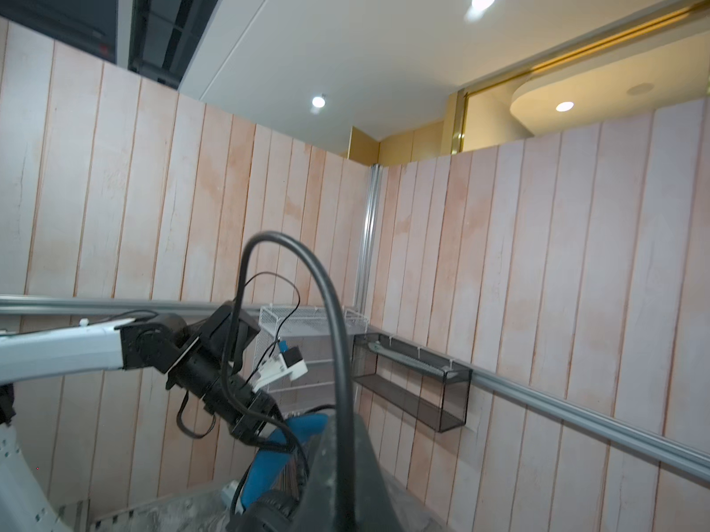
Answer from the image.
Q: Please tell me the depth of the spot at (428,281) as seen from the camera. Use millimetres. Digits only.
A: 940
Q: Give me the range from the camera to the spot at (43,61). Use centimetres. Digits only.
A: 57.8
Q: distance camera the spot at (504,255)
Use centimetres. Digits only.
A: 78.0
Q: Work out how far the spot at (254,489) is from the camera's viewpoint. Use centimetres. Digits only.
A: 40.3
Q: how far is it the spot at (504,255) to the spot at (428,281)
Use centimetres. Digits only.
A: 23.3
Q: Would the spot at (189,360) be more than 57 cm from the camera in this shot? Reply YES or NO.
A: NO.
